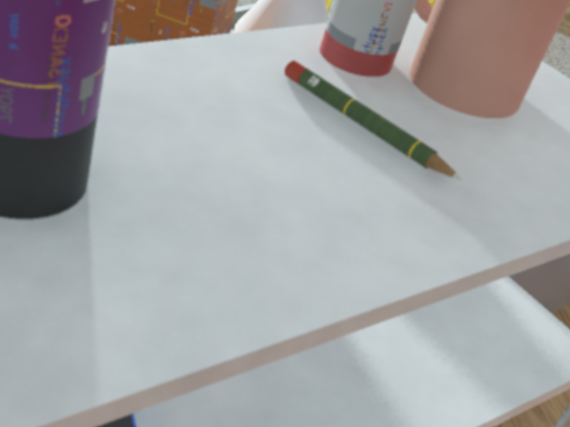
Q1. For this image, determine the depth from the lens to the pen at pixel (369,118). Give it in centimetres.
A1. 47.3 centimetres

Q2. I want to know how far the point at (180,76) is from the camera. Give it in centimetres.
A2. 47.5 centimetres

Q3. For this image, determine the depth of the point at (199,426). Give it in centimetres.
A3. 48.5 centimetres

